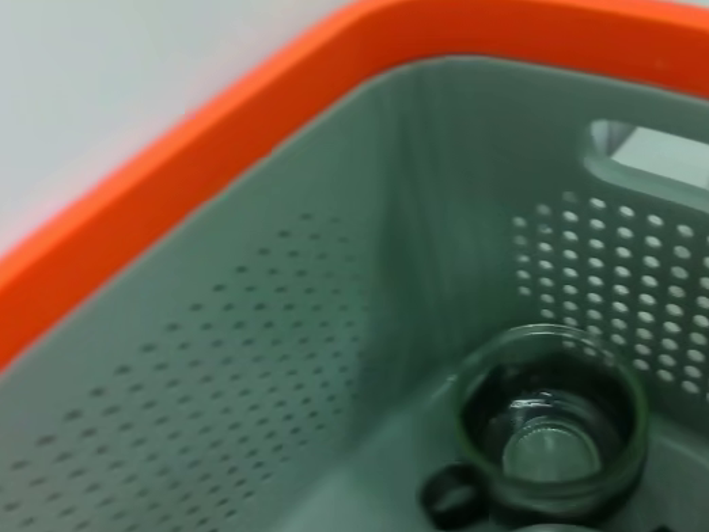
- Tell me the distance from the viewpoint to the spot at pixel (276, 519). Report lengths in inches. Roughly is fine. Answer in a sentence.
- The spot at pixel (276, 519) is at a depth of 14 inches.
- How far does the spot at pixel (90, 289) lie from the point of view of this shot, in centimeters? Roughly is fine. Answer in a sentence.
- From where the picture was taken, the spot at pixel (90, 289) is about 24 centimeters away.
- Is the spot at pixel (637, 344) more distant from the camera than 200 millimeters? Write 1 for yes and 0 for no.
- 1
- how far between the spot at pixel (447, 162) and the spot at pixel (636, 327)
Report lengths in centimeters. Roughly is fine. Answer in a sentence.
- A straight line from the spot at pixel (447, 162) to the spot at pixel (636, 327) would be 10 centimeters long.
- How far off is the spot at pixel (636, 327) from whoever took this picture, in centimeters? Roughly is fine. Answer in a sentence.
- Looking through the camera, the spot at pixel (636, 327) is about 32 centimeters away.
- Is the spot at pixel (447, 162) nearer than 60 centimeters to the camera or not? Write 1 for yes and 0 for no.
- 1
